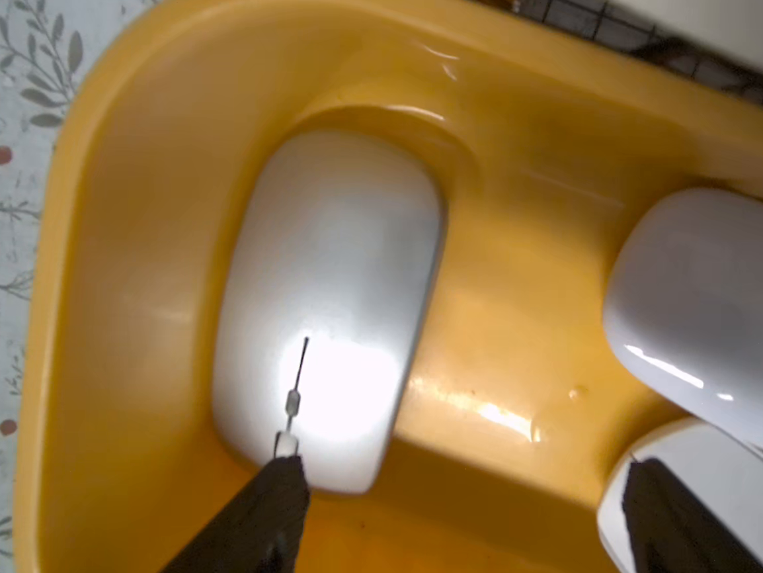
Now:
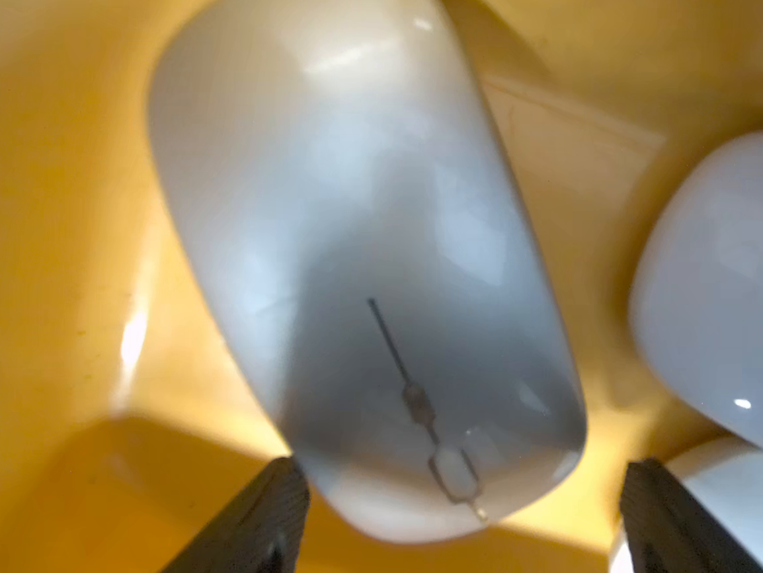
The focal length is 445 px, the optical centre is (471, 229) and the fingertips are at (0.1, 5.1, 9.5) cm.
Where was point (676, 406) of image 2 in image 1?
[647, 392]
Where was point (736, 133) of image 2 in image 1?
[674, 190]
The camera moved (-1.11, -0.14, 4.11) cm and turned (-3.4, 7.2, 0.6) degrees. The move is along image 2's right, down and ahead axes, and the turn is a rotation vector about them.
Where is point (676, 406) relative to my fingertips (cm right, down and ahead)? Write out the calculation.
Match in image 1: (647, 392)
Lens distortion: small
Without the rotation = (647, 392) rotated by (3.4, -7.2, -0.6) degrees = (584, 355)
Disparity in x = 584 - 676 = -92 px
Pixels from centre = 584 - 471 = 113 px
Depth = (focal length * move right - pixels from centre * move ahead) / disparity = (445 * (-1.11) - 113 * 4.11) / (-92) = (-493.95 - 464.43) / (-92) = -958.38 / (-92) = 10.4 cm
Right of the camera ≈ 4.8 cm
Down from the camera ≈ 3.9 cm
Offset = (right, down, depth) - fingertips = (4.8, 3.9, 10.4) - (0.1, 5.1, 9.5) = (4.7, -1.2, 0.9) cm
Would closing now pinch that exact spot? maybe
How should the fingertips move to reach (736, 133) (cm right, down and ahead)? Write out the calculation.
Match in image 1: (674, 190)
Lens distortion: small
Without the rotation = (674, 190) rotated by (3.4, -7.2, -0.6) degrees = (610, 164)
Disparity in x = 610 - 736 = -126 px
Pixels from centre = 610 - 471 = 139 px
Depth = (focal length * move right - pixels from centre * move ahead) / disparity = (445 * (-1.11) - 139 * 4.11) / (-126) = (-493.95 - 571.29) / (-126) = -1065.24 / (-126) = 8.5 cm
Right of the camera = (x - centre x) * depth / focal length = (736 - 471) * 8.5 / 445 = 5.1 cm
Down from the camera = (y - centre y) * depth / focal length = (133 - 229) * 8.5 / 445 = -1.8 cm
Offset = (right, down, depth) - fingertips = (5.1, -1.8, 8.5) - (0.1, 5.1, 9.5) = (5.0, -6.9, -1.0) cm
Would closing now pinch that exact spot? no
